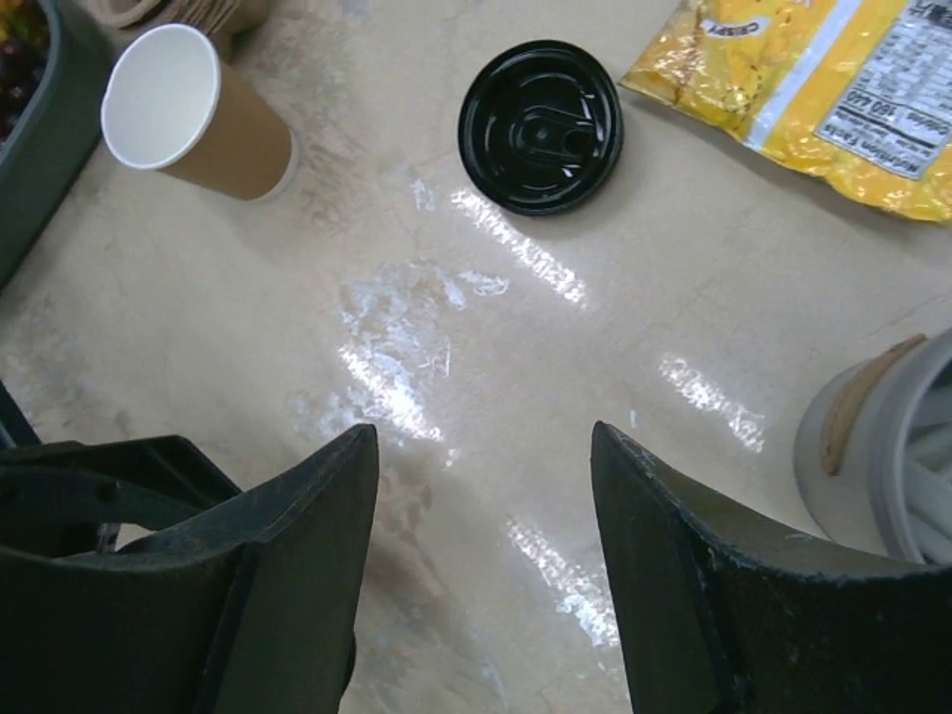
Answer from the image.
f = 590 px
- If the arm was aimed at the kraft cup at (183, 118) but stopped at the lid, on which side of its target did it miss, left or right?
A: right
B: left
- A
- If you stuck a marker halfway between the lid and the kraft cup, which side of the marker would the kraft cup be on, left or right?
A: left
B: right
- A
